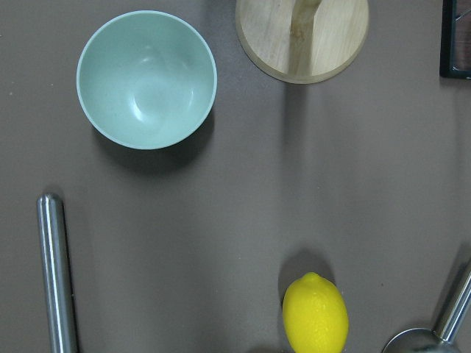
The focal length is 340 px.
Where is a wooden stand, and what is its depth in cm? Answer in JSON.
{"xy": [302, 40], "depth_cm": 37.6}
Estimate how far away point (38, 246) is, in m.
0.376
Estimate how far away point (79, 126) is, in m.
0.380
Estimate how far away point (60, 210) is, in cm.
36.9
